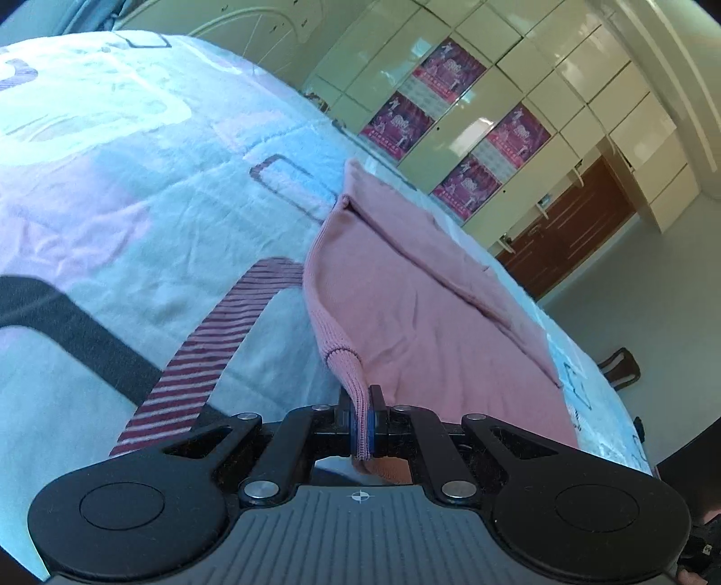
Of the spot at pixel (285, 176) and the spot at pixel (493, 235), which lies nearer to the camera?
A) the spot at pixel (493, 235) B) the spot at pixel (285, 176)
B)
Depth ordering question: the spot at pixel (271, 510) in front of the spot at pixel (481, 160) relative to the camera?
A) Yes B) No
A)
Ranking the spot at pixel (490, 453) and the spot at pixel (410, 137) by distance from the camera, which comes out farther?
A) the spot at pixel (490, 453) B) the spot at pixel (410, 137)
B)
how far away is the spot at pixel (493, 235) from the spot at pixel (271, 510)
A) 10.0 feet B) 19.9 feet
A)
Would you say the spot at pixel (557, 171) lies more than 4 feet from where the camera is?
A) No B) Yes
B)
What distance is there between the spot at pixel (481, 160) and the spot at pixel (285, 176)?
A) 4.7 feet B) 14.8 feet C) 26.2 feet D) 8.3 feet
D)
